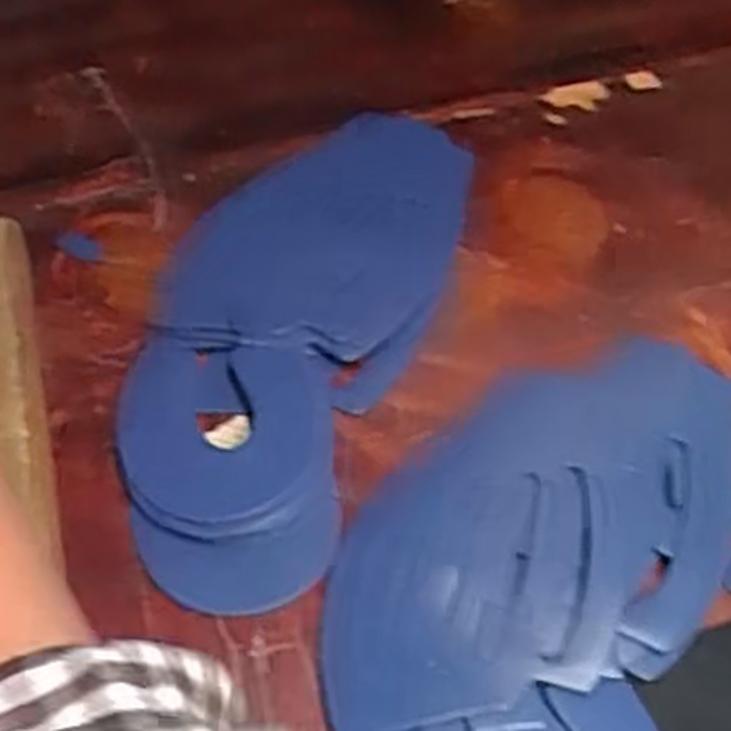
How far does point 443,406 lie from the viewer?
0.458 meters

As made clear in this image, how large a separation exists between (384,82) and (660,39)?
0.148 metres

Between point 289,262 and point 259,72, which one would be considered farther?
point 259,72

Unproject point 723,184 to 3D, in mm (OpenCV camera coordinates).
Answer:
(164, -84, 531)

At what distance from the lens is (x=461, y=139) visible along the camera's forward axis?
1.848 ft

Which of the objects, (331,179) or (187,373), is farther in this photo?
(331,179)

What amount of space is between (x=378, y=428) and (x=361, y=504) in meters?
0.036

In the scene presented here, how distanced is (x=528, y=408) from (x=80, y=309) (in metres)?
0.199

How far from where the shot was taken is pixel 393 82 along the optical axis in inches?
22.71

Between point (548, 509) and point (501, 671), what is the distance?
6.6 centimetres

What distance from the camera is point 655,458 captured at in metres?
0.436

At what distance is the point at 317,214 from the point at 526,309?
0.103 m

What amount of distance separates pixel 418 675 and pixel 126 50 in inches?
14.73

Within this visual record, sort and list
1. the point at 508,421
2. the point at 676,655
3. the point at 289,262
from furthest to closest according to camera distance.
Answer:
the point at 289,262, the point at 508,421, the point at 676,655

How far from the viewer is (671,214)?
525 mm

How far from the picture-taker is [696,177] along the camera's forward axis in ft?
1.756

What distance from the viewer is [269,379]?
1.505 ft

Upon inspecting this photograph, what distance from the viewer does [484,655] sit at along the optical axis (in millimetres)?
386

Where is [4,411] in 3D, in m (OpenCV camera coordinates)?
(-0.142, 0.018, 0.432)

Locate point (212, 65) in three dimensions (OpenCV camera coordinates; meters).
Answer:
(-0.081, -0.159, 0.590)

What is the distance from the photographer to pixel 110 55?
592 mm

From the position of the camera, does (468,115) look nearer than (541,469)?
No

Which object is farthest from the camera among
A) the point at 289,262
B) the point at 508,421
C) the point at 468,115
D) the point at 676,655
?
the point at 468,115
